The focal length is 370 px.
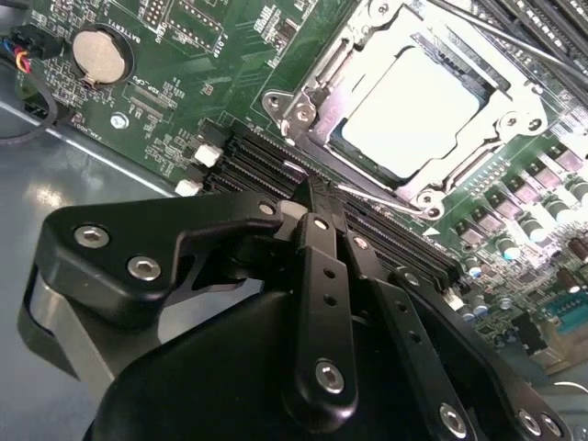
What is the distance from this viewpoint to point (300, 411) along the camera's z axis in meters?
0.059

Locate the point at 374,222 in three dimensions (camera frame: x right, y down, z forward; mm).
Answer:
(41, 2, 182)

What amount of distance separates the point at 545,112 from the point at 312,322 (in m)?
0.139

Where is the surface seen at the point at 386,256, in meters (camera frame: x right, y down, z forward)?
(0.050, 0.020, 0.195)

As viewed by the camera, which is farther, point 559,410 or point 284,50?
point 559,410

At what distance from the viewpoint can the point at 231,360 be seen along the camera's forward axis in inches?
2.57

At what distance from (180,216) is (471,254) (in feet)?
0.535

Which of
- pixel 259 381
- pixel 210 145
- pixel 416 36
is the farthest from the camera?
pixel 210 145

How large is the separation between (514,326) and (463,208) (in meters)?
0.098

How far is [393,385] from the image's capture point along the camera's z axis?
0.243 ft

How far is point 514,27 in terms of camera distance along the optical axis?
0.418 ft

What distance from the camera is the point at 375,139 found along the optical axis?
0.494ft

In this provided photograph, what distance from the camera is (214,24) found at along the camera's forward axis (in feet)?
0.447

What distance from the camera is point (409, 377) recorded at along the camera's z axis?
0.071 m

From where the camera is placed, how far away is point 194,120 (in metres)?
0.159

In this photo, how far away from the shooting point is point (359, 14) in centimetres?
12.7

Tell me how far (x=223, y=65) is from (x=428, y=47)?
0.078m

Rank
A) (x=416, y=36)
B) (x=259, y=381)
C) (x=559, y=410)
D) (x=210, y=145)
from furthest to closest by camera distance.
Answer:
(x=559, y=410) → (x=210, y=145) → (x=416, y=36) → (x=259, y=381)

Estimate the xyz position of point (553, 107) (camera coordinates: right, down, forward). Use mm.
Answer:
(106, -45, 146)

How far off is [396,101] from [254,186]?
0.073 m

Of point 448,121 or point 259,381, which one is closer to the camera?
point 259,381

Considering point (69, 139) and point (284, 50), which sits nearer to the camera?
point (284, 50)

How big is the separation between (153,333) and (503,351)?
236 millimetres
